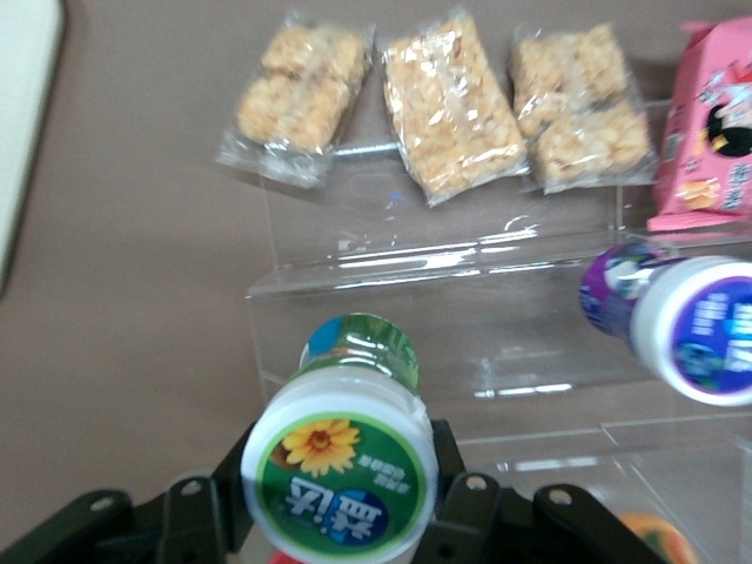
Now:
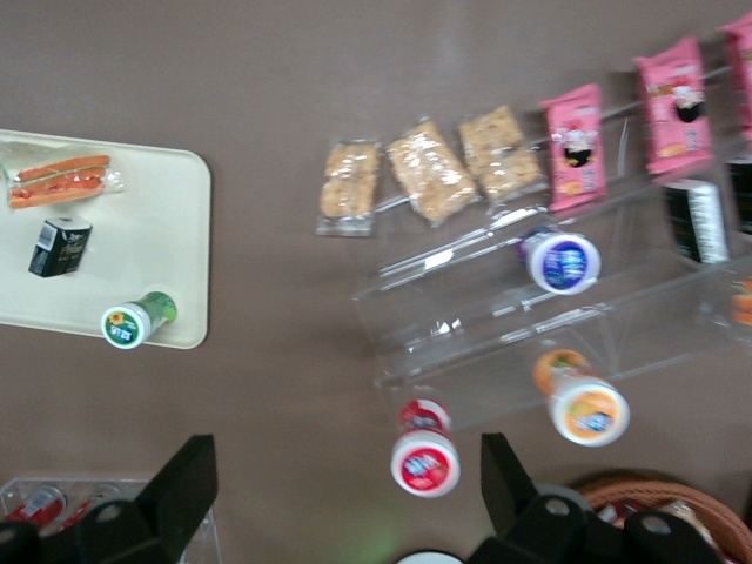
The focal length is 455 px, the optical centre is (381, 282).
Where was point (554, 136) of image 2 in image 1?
[701, 90]
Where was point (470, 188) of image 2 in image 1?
[515, 149]
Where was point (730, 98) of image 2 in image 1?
out of view
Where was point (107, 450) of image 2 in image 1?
out of view
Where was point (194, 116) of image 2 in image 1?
out of view
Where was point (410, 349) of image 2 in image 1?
hidden
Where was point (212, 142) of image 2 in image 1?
out of view
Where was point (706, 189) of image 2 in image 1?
out of view
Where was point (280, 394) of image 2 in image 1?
[103, 425]
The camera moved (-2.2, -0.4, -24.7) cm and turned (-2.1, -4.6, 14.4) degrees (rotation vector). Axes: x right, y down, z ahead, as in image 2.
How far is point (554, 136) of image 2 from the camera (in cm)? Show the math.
Same point in image 1: (701, 90)
Lens distortion: small
Without the rotation = (701, 90) rotated by (2.1, 4.6, -14.4) degrees = (700, -27)
Shift in y = -27 - 136 = -163 px
Pixels from centre = -27 - 282 = -309 px
Depth = (focal length * move down - pixels from centre * move ahead) / shift = (455 * (-0.4) - (-309) * (-24.7)) / (-163) = (-182 - 7632.3) / (-163) = -7814.3 / (-163) = 47.9 cm
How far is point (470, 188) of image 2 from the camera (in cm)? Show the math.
Same point in image 1: (515, 149)
Lens distortion: small
Without the rotation = (515, 149) rotated by (2.1, 4.6, -14.4) degrees = (516, 92)
Shift in y = 92 - 188 = -96 px
Pixels from centre = 92 - 282 = -190 px
Depth = (focal length * move down - pixels from centre * move ahead) / shift = (455 * (-0.4) - (-190) * (-24.7)) / (-96) = (-182 - 4693) / (-96) = -4875 / (-96) = 50.8 cm
